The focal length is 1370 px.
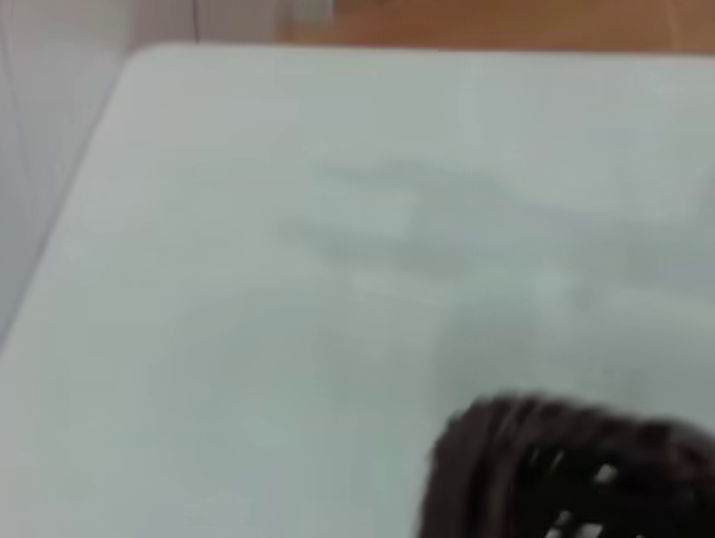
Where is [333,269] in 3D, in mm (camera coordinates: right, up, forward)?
(-10, 0, 600)

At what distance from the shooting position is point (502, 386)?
0.541 meters

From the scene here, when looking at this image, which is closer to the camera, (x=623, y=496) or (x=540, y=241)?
(x=623, y=496)

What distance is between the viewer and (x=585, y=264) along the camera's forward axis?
60.9 centimetres

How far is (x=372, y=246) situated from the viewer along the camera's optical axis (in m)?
0.615

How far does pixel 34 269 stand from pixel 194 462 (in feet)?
0.446

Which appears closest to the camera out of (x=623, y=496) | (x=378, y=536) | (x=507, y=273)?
(x=623, y=496)

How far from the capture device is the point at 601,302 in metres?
0.586

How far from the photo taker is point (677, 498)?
13.32 inches

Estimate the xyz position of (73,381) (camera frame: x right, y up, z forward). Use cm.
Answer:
(-11.2, -4.4, 53.2)

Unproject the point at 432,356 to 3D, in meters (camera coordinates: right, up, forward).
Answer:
(0.030, -0.035, 0.553)

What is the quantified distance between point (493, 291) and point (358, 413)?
0.099 meters

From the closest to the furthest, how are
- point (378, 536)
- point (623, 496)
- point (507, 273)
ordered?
1. point (623, 496)
2. point (378, 536)
3. point (507, 273)

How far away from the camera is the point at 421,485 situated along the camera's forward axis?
494mm

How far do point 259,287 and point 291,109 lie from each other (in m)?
0.156

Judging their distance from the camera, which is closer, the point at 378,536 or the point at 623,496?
the point at 623,496

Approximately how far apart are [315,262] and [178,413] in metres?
0.115

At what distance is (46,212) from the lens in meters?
0.593

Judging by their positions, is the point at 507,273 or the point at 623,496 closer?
the point at 623,496

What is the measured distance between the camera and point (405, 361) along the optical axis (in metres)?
0.551

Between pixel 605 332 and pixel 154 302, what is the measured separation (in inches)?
7.41

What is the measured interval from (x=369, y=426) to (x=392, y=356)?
0.043 m

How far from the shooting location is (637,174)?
669 millimetres
